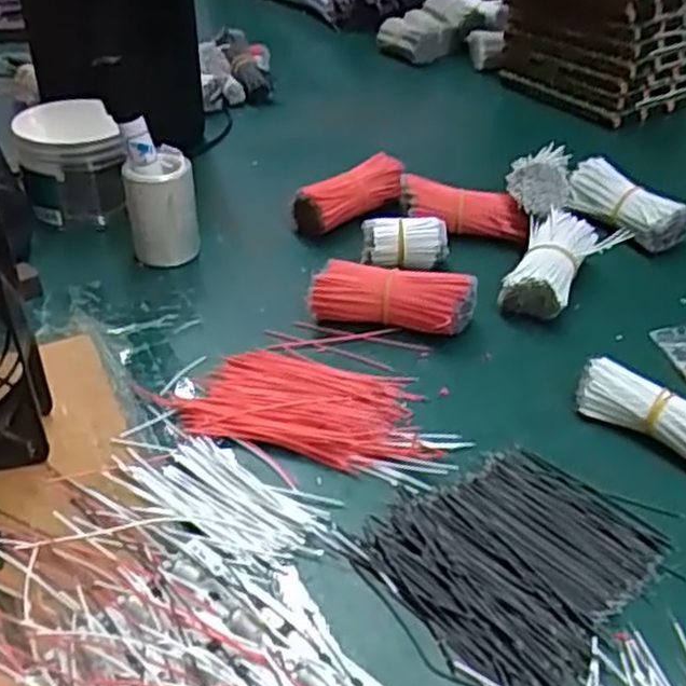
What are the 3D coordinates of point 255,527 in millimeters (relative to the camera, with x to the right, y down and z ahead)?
(-38, 81, 354)

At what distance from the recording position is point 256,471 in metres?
0.384

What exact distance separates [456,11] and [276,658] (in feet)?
2.492

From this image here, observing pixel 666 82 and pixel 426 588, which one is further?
pixel 666 82

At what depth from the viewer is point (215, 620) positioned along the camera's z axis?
0.312m

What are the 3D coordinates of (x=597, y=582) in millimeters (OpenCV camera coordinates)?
(104, 98, 329)

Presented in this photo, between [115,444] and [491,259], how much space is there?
264 millimetres

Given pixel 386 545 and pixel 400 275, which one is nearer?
pixel 386 545

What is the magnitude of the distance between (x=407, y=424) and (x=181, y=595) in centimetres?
14.2

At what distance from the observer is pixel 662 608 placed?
32.3 centimetres

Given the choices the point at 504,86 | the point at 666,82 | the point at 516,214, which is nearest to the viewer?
the point at 516,214

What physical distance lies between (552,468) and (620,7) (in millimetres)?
456

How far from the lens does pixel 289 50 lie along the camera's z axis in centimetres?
93.2

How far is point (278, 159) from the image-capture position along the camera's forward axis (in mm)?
677

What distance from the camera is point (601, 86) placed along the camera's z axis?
706 mm

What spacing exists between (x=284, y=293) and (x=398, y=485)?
17.3cm

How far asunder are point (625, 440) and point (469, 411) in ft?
0.256

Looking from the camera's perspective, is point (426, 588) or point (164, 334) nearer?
point (426, 588)

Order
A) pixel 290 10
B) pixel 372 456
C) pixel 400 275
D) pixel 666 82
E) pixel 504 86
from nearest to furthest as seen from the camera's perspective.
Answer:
pixel 372 456 → pixel 400 275 → pixel 666 82 → pixel 504 86 → pixel 290 10

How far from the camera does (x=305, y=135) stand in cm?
71.0

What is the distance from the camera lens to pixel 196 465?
386 mm

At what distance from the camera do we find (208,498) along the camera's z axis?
36.8 centimetres

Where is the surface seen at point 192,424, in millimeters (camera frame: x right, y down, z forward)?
(-75, 41, 407)
